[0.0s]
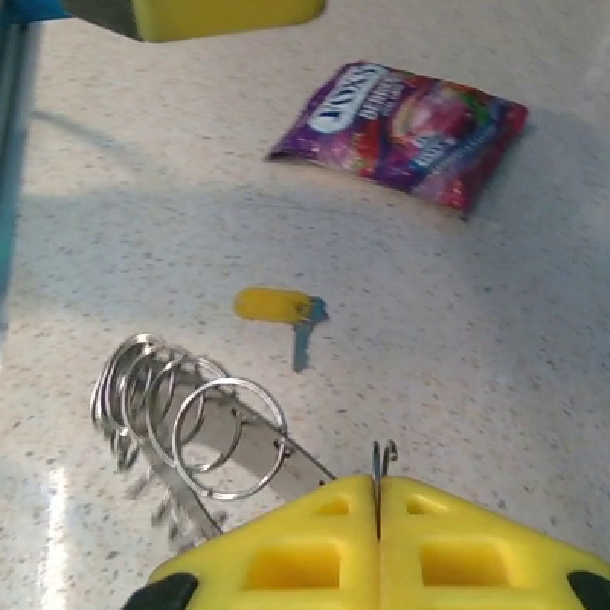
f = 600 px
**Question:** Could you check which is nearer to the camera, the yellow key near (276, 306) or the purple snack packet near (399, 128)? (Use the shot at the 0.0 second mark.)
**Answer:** the yellow key

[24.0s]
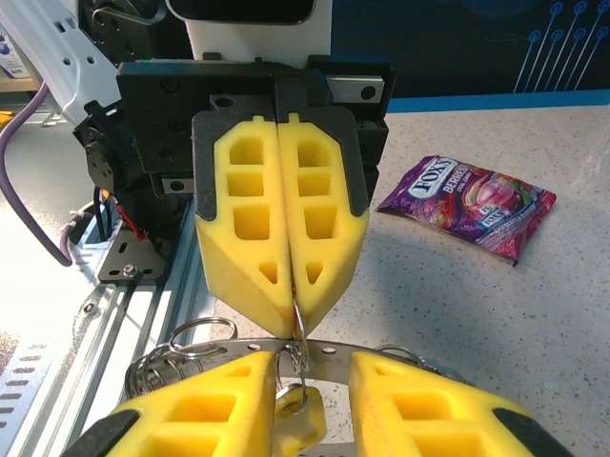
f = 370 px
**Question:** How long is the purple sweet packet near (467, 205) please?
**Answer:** Somewhere around 16cm.

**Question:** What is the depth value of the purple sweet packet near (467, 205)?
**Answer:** I'd say 41cm.

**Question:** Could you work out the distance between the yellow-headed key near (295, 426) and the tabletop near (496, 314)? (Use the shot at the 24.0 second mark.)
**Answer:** Close to 29cm.

